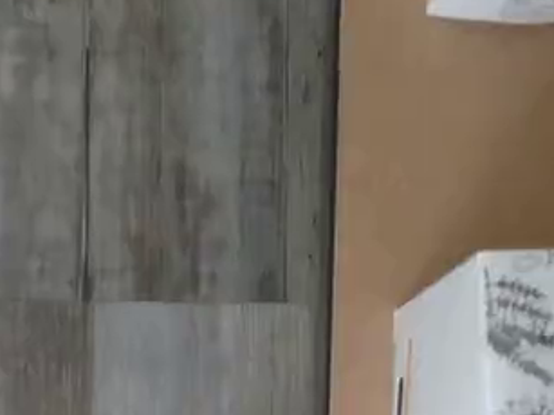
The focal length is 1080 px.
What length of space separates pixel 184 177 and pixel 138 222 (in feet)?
0.092

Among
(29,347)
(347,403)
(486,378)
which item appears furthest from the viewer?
(29,347)

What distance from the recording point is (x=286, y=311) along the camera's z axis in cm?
46.1

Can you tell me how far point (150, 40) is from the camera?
48.0 cm

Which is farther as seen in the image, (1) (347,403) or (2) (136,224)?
(2) (136,224)

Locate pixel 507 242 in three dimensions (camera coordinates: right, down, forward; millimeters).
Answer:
(83, 13, 390)

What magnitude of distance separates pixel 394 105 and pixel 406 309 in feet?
0.285

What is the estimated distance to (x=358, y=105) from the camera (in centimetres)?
40.0

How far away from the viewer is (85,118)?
1.556ft

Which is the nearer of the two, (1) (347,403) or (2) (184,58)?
(1) (347,403)

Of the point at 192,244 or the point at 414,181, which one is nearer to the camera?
the point at 414,181

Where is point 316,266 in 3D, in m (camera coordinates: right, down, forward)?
(0.017, 0.025, 0.465)

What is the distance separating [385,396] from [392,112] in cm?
10.3

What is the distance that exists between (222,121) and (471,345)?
27.3 centimetres

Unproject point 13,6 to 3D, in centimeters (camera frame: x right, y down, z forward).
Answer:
(-11.5, -8.7, 48.2)

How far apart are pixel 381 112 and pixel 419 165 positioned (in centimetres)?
2.4

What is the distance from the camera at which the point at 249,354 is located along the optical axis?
1.504ft

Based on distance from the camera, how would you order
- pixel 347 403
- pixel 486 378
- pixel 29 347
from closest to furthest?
1. pixel 486 378
2. pixel 347 403
3. pixel 29 347

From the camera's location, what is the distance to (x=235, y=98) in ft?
1.561

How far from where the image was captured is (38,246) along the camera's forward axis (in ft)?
1.526

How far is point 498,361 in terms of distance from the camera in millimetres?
206

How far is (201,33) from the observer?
1.577 ft

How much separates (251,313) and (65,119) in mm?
116
